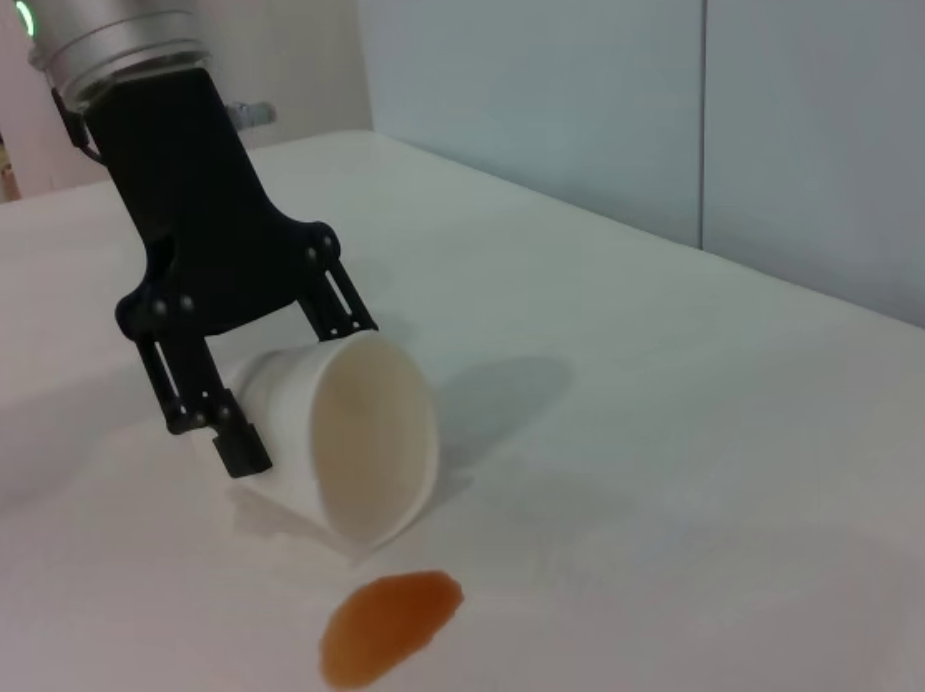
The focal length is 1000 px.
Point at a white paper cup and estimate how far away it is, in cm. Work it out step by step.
Location: (339, 433)
Endpoints: (320, 345), (352, 553)
Size in pixels = √((352 − 320)² + (553 − 345)²) = 210 px
True size ≈ 8.2 cm
Depth = focal length × true size ÷ size in pixels = 1000 × 8.2 ÷ 210 = 39.0 cm
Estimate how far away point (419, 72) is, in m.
0.818
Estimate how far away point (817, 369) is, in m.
0.492
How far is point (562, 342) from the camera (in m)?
0.531
